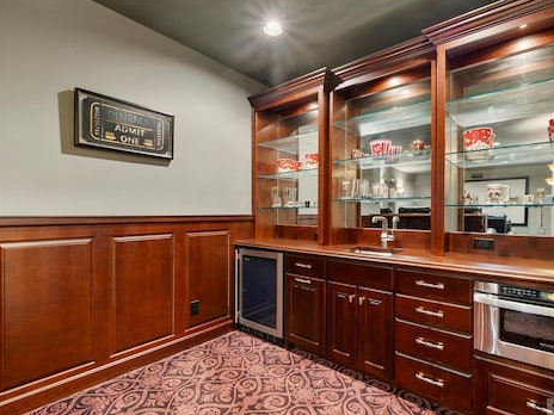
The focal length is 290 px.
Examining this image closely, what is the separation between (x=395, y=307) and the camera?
1947mm

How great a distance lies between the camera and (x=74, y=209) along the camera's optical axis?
215 cm

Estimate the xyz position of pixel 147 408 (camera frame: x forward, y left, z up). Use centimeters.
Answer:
(188, 83, -129)

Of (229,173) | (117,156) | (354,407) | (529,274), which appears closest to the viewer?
(529,274)

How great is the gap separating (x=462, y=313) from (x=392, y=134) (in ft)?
5.57

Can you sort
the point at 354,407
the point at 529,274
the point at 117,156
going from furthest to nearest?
1. the point at 117,156
2. the point at 354,407
3. the point at 529,274

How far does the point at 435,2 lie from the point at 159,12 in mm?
2093

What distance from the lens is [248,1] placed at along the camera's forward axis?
2.20 m

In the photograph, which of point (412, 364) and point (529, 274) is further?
point (412, 364)

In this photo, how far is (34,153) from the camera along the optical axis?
1988 mm

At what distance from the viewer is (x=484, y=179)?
2.13 metres

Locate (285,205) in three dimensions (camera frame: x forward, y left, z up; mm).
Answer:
(3441, -112, 17)

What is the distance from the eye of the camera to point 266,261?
9.15ft

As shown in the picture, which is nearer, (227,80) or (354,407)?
(354,407)

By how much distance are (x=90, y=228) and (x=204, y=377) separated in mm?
1400

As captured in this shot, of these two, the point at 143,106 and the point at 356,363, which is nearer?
the point at 356,363

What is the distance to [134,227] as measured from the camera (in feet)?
7.91

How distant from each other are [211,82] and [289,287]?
217cm

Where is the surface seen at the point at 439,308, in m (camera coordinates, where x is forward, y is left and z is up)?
(1.76, -1.01, -0.62)

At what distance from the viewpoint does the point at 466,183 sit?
221 centimetres

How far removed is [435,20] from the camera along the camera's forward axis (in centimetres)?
234

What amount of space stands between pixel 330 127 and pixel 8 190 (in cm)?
244

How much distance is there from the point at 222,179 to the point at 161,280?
1.15 meters
